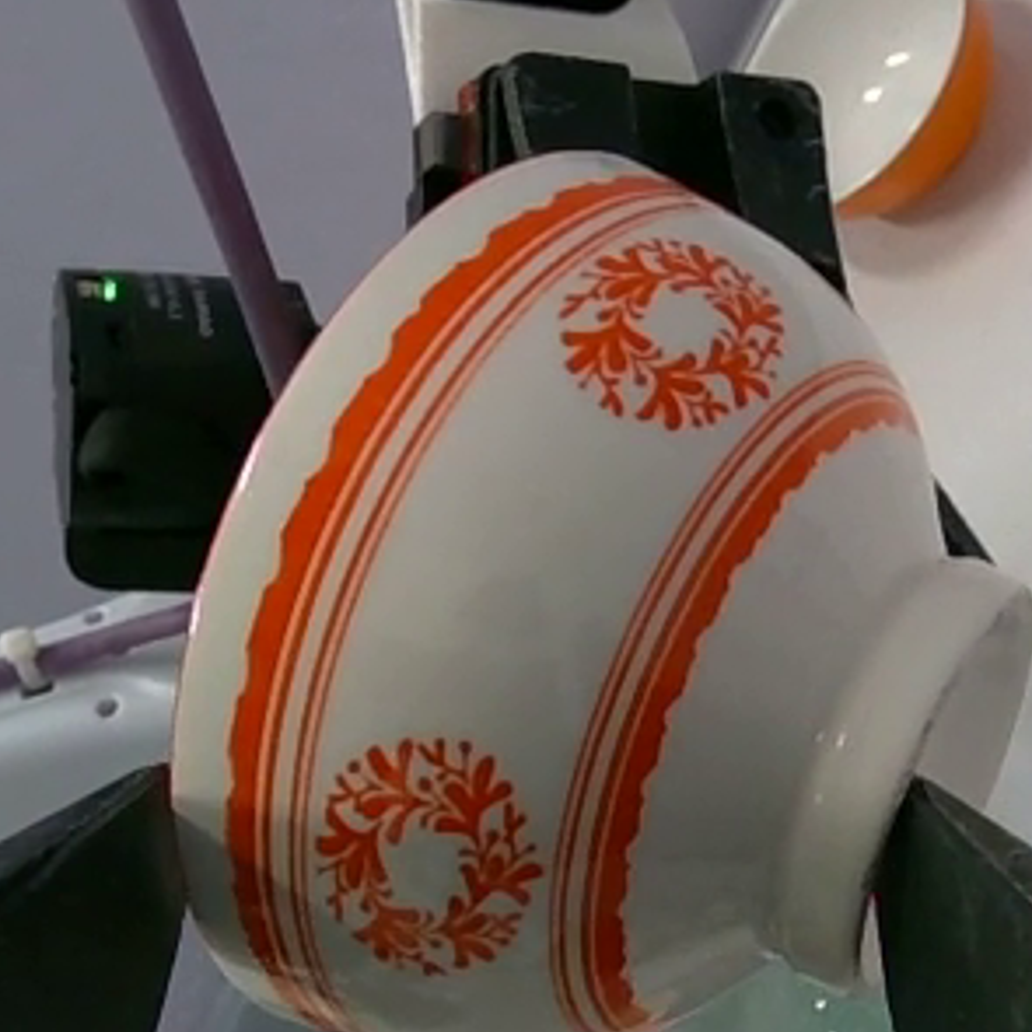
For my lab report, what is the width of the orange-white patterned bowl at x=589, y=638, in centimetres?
7.0

